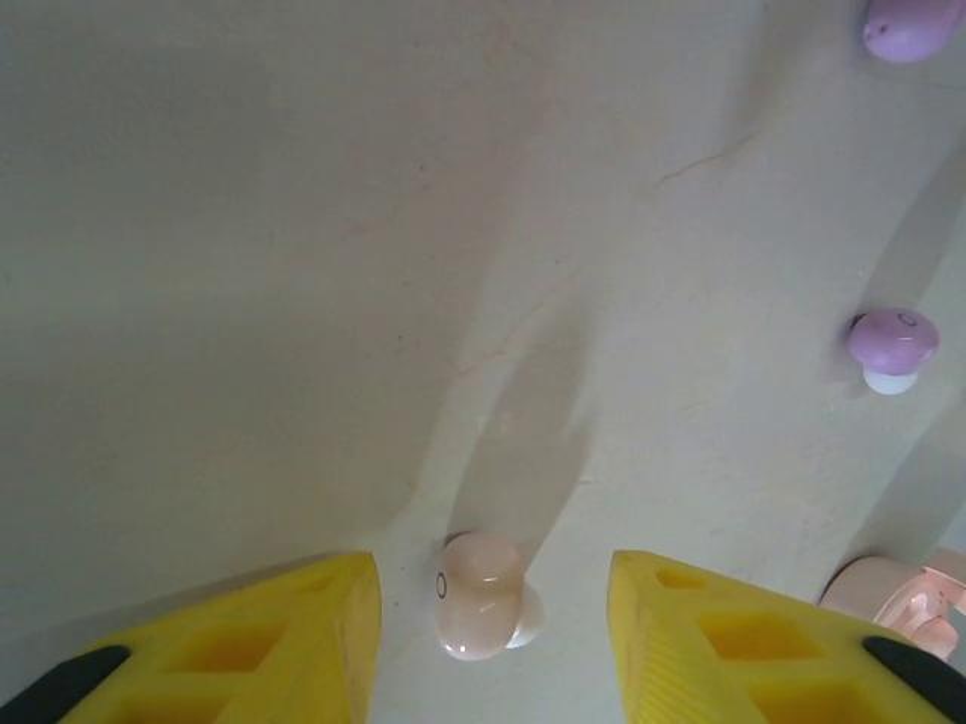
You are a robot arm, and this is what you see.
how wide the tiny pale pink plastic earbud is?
1.7 cm
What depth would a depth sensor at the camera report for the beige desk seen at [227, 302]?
7.4 cm
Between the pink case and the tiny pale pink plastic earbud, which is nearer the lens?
The tiny pale pink plastic earbud
